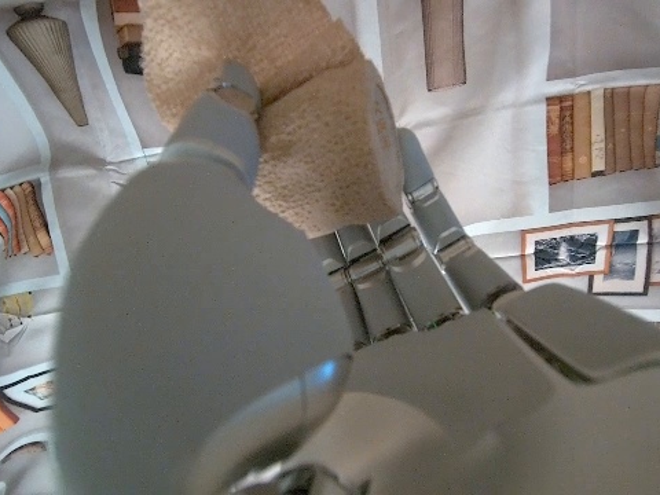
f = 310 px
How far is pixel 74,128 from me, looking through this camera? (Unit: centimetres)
roughly 47.9cm
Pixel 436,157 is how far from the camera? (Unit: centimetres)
roughly 41.6cm
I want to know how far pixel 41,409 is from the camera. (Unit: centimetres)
roughly 61.4cm
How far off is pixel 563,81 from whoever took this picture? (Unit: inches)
roughly 15.1in
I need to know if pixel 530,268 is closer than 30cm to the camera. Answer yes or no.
no
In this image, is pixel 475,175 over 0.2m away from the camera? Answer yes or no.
yes
